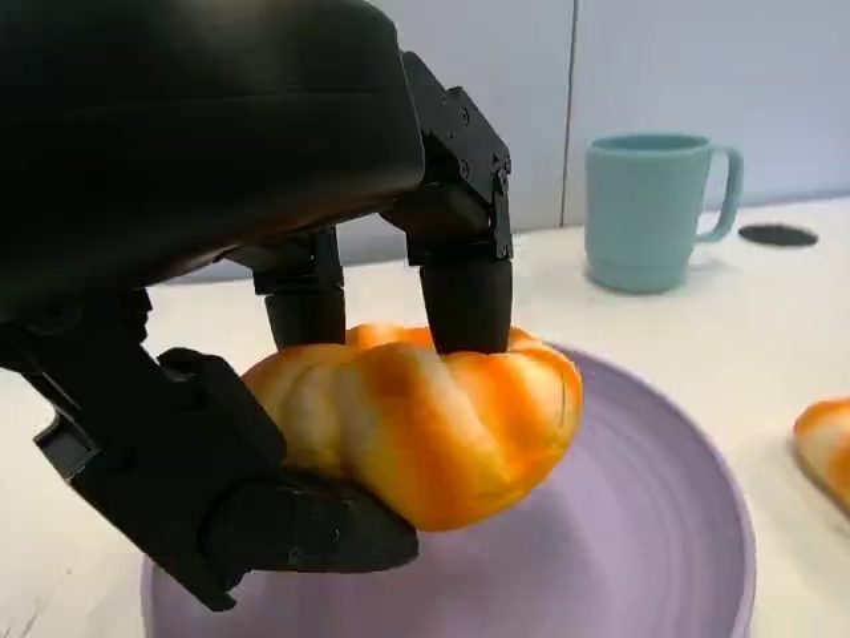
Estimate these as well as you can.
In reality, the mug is 102 millimetres wide.
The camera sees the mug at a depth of 324 millimetres.
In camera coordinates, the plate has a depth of 183 millimetres.
